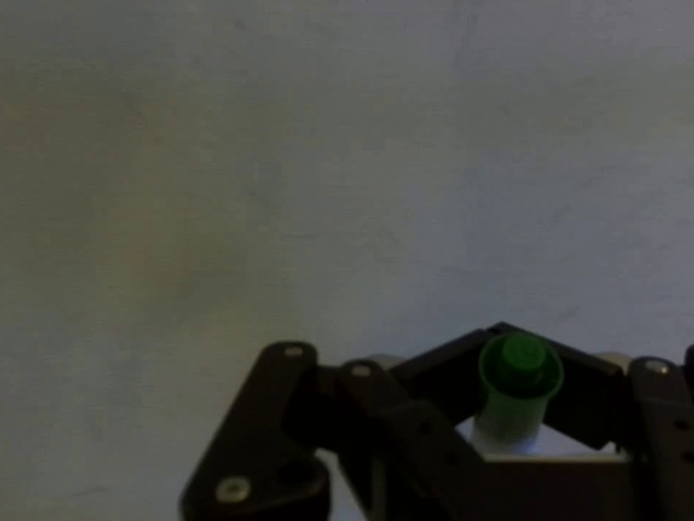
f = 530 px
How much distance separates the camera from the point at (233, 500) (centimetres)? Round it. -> It's 8 centimetres away.
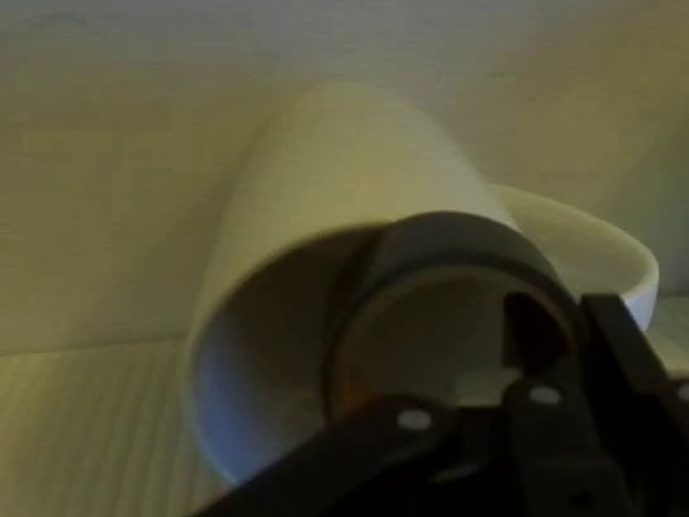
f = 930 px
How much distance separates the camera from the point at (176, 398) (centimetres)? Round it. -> It's 29 centimetres away.
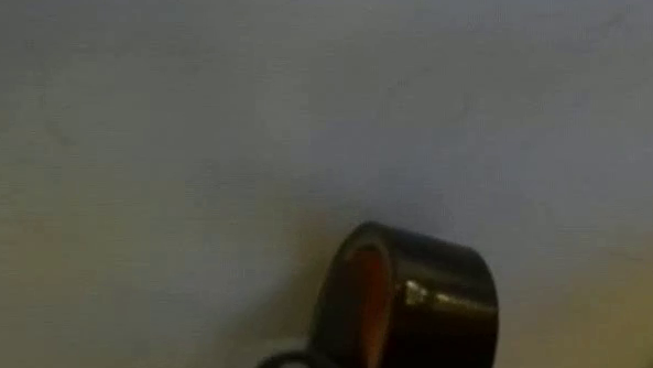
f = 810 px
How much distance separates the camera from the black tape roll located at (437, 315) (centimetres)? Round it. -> It's 17 centimetres away.
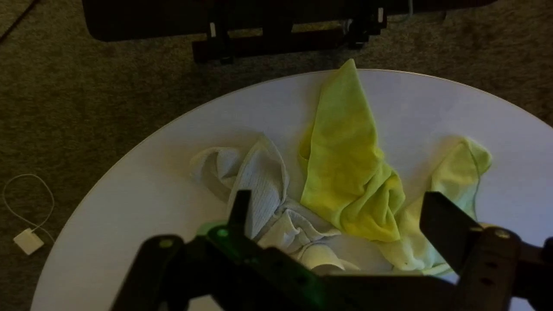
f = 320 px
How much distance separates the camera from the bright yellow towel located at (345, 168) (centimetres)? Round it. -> It's 59 centimetres away.
